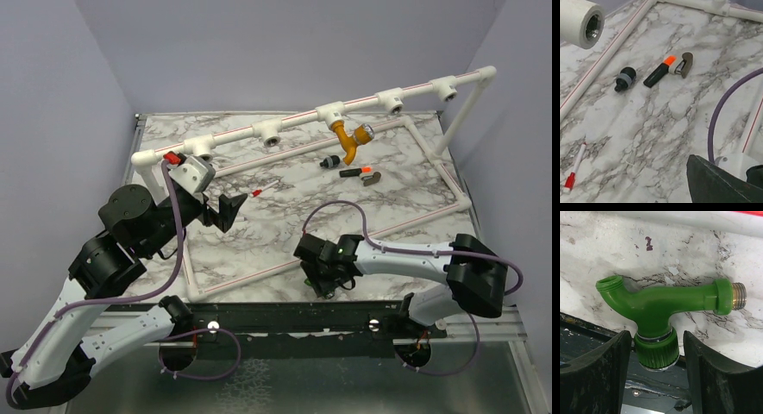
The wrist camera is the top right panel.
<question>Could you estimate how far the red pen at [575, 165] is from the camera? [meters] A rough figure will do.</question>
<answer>~0.58m</answer>
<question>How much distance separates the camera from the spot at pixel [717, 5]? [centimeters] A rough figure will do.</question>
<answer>~87cm</answer>
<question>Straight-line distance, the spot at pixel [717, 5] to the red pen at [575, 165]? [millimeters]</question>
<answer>~582mm</answer>
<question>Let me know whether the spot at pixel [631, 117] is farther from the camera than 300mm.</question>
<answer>Yep</answer>
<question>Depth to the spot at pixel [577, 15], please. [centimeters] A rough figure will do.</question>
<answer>~24cm</answer>
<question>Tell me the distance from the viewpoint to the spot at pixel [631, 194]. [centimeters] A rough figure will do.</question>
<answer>~55cm</answer>
